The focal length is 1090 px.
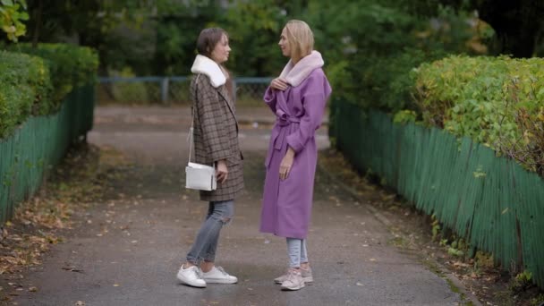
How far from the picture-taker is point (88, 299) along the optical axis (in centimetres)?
742

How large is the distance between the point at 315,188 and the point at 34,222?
5.17 meters

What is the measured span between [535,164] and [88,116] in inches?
535

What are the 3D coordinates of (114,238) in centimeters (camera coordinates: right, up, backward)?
(-147, -80, -1013)

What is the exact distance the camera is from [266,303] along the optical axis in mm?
7406

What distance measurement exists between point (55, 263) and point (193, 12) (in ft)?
82.1

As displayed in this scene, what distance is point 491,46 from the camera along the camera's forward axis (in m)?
15.3

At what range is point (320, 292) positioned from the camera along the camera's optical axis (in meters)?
7.81

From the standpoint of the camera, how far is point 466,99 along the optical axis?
374 inches

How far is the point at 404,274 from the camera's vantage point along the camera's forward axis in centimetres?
856

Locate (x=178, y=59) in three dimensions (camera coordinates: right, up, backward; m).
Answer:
(-2.85, 2.85, -33.22)

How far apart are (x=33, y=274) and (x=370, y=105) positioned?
781cm

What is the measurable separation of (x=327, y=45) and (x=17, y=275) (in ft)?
73.1

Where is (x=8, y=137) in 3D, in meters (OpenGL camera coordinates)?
(-2.41, 0.14, -9.95)

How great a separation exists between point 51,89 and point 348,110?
606 centimetres

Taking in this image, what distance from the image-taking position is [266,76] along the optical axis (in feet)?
110

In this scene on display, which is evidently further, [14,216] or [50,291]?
[14,216]

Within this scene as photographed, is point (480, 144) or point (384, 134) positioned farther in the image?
point (384, 134)

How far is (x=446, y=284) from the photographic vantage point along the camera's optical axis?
8.20 metres

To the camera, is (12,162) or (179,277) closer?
(179,277)

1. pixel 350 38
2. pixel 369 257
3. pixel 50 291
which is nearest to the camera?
pixel 50 291

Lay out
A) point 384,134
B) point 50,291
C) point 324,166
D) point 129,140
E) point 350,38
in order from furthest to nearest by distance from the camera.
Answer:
point 350,38
point 129,140
point 324,166
point 384,134
point 50,291

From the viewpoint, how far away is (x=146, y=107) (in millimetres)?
31031
